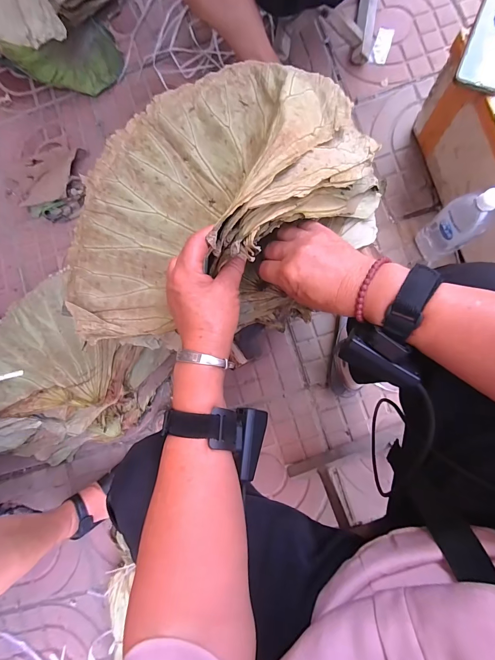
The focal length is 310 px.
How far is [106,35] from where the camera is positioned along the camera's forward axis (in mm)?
840

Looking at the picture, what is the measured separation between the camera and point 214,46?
2.674ft

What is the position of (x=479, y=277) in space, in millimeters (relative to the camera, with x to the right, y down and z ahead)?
(223, -51, 300)

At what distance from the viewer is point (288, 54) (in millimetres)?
787

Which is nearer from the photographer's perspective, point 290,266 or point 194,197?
point 290,266

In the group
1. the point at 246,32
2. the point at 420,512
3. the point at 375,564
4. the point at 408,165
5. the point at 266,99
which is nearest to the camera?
the point at 375,564

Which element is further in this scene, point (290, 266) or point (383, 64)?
point (383, 64)

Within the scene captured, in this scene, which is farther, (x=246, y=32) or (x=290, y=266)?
(x=246, y=32)

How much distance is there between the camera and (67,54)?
2.789 ft

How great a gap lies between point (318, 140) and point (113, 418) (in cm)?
65.1

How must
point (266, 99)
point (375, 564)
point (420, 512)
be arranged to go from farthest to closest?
1. point (266, 99)
2. point (420, 512)
3. point (375, 564)

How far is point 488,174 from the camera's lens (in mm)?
563

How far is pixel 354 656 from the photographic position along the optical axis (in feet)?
0.64

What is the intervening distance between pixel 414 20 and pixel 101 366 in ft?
3.65

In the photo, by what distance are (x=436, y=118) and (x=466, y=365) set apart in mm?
645

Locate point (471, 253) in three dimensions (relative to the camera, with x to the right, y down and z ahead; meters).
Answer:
(0.474, -0.161, 0.659)

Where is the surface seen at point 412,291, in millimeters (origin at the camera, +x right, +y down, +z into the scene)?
(137, -32, 260)

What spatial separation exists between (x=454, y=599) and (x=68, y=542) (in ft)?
2.97

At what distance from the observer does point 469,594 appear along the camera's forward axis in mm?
190

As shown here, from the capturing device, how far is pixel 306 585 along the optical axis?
0.31 m

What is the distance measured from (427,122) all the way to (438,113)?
0.05m

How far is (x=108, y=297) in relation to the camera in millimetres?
405

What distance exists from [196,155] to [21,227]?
0.70 m
